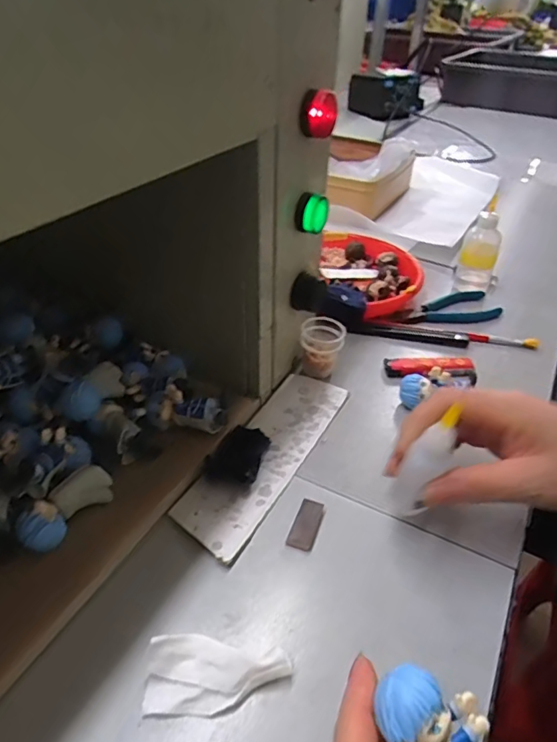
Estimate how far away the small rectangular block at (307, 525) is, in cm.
33.5
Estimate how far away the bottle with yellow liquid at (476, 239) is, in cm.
57.1
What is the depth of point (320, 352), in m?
0.438
